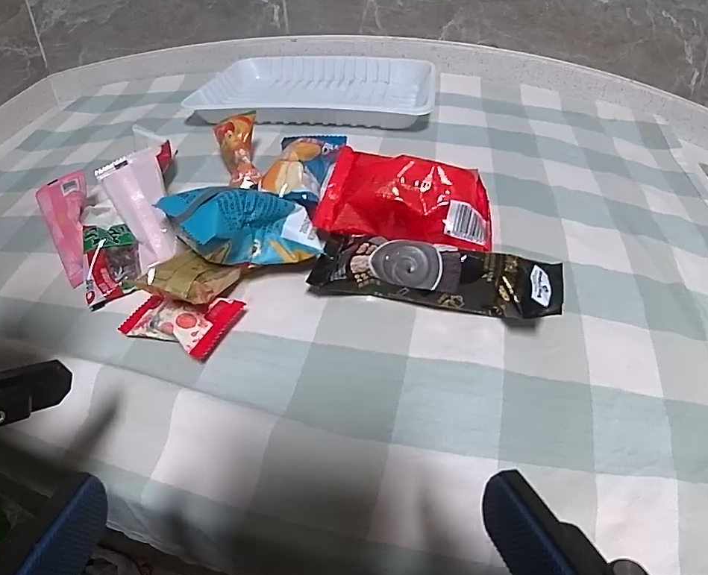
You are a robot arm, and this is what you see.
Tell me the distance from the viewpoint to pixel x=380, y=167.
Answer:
30.8 cm
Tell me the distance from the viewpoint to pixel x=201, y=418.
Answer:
20.2 cm
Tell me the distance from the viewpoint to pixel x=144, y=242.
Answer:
28.3 cm
